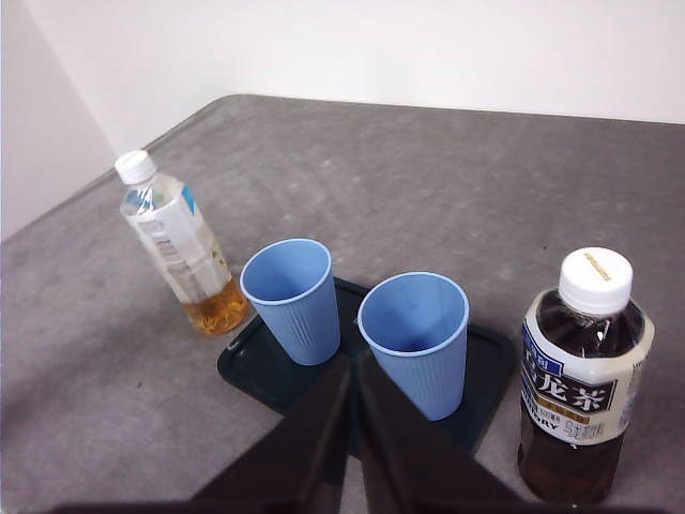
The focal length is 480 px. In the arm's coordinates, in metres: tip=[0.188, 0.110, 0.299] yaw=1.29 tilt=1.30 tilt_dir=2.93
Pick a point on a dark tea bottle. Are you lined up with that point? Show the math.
Dark tea bottle: at (589, 337)
Where the gripper would land if it went straight down: below the image
Error right in the image ≈ 0.098 m
Error up in the image ≈ 0.094 m
Image right, in the arm's axes = (cos(yaw), sin(yaw)) = (cos(1.29), sin(1.29)) = (0.277, 0.961)
Image up, in the arm's axes = (-sin(yaw), cos(yaw)) = (-0.961, 0.277)
Move = error right * image right + error up * image up = 0.098 * (0.277, 0.961) + 0.094 * (-0.961, 0.277) = (-0.063, 0.120) m
Goal = tip + move = (0.188, 0.110) + (-0.063, 0.120) = (0.125, 0.230) m
Length of the move = sqrt((-0.063)^2 + 0.120^2) = 0.136 m
Lined up (within 0.02 m)? 0.136 >= 0.02, so no
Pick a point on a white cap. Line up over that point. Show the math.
White cap: at (595, 281)
Where the gripper would land if it went straight down: below the image
Error right in the image ≈ 0.103 m
Error up in the image ≈ 0.105 m
Image right, in the arm's axes = (cos(yaw), sin(yaw)) = (cos(1.29), sin(1.29)) = (0.277, 0.961)
Image up, in the arm's axes = (-sin(yaw), cos(yaw)) = (-0.961, 0.277)
Move = error right * image right + error up * image up = 0.103 * (0.277, 0.961) + 0.105 * (-0.961, 0.277) = (-0.072, 0.128) m
Goal = tip + move = (0.188, 0.110) + (-0.072, 0.128) = (0.116, 0.238) m
Length of the move = sqrt((-0.072)^2 + 0.128^2) = 0.147 m
Lined up to begin with (within 0.02 m)? 0.147 >= 0.02, so no
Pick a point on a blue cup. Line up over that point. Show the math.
Blue cup: at (286, 278)
Where the gripper would land if it went straight down: below the image
Error right in the image ≈ -0.111 m
Error up in the image ≈ 0.279 m
Image right, in the arm's axes = (cos(yaw), sin(yaw)) = (cos(1.29), sin(1.29)) = (0.277, 0.961)
Image up, in the arm's axes = (-sin(yaw), cos(yaw)) = (-0.961, 0.277)
Move = error right * image right + error up * image up = -0.111 * (0.277, 0.961) + 0.279 * (-0.961, 0.277) = (-0.299, -0.029) m
Goal = tip + move = (0.188, 0.110) + (-0.299, -0.029) = (-0.111, 0.081) m
Length of the move = sqrt((-0.299)^2 + (-0.029)^2) = 0.300 m
Lined up to begin with (within 0.02 m)? 0.300 >= 0.02, so no
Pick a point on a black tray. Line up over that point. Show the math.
Black tray: at (255, 364)
Where the gripper would land if it went straight down: below the image
Error right in the image ≈ -0.164 m
Error up in the image ≈ 0.243 m
Image right, in the arm's axes = (cos(yaw), sin(yaw)) = (cos(1.29), sin(1.29)) = (0.277, 0.961)
Image up, in the arm's axes = (-sin(yaw), cos(yaw)) = (-0.961, 0.277)
Move = error right * image right + error up * image up = -0.164 * (0.277, 0.961) + 0.243 * (-0.961, 0.277) = (-0.279, -0.090) m
Goal = tip + move = (0.188, 0.110) + (-0.279, -0.090) = (-0.091, 0.020) m
Length of the move = sqrt((-0.279)^2 + (-0.090)^2) = 0.293 m
Lined up to begin with (within 0.02 m)? 0.293 >= 0.02, so no
